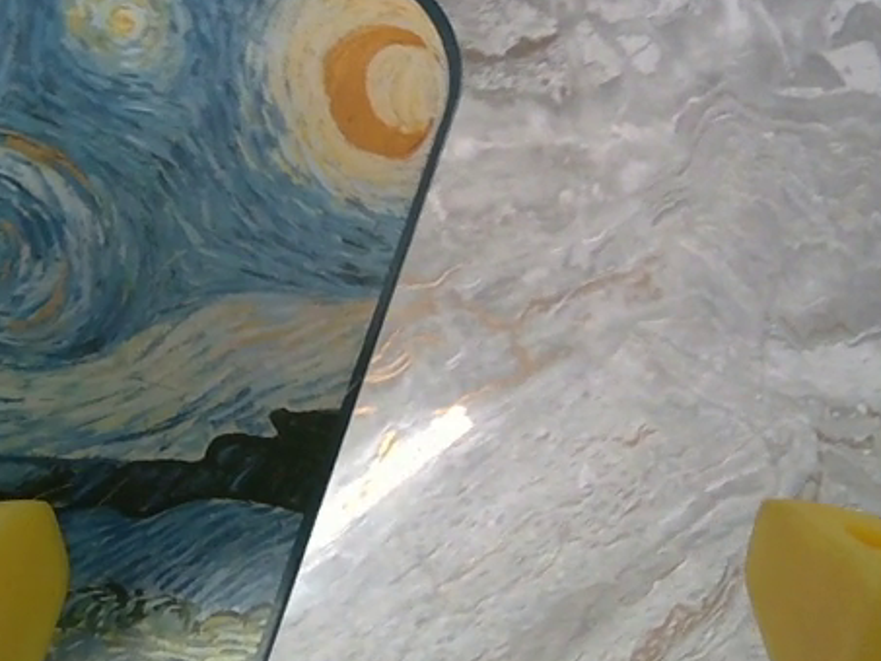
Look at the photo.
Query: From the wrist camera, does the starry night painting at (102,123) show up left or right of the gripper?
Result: Left.
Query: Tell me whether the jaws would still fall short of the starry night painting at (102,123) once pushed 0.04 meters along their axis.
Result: Nope.
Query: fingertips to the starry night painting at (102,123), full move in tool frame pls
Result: Left by 0.038 meters / up by 0.045 meters / forward by 0.026 meters.
